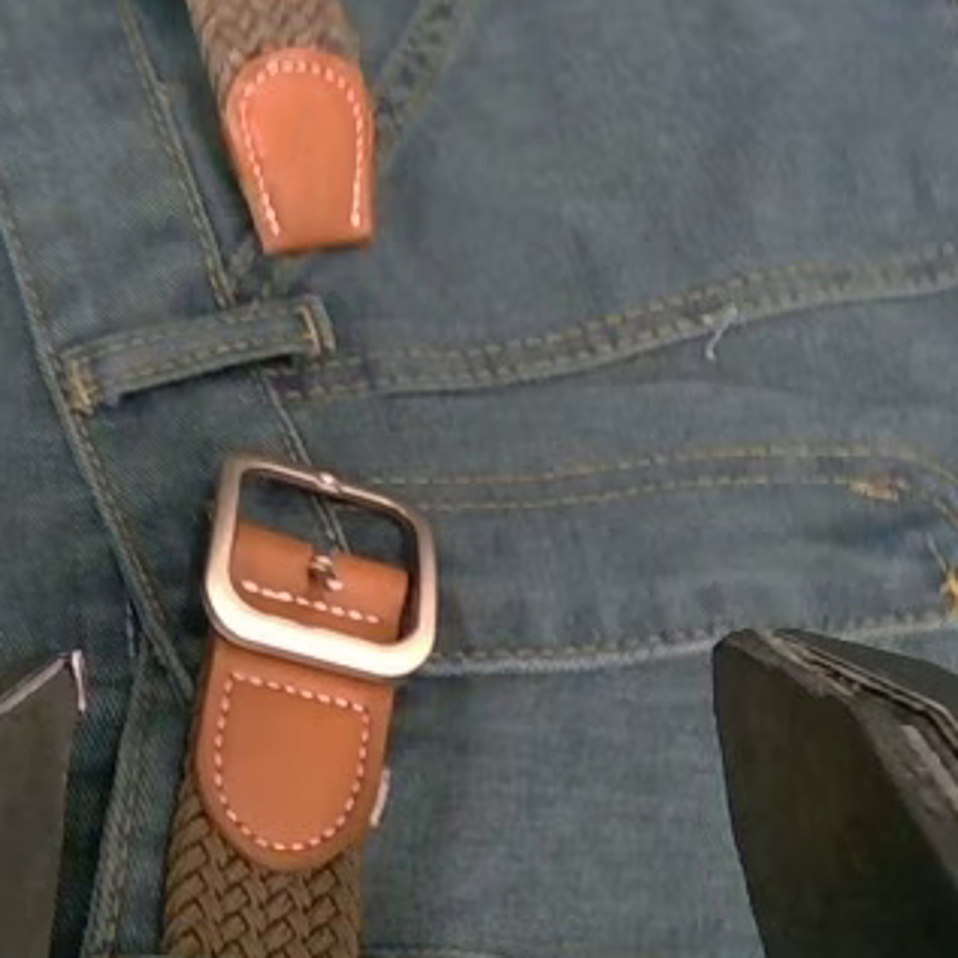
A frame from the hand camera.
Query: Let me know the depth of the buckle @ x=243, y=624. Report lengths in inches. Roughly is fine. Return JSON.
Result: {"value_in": 7}
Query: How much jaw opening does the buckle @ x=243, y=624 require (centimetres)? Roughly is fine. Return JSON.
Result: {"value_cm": 3}
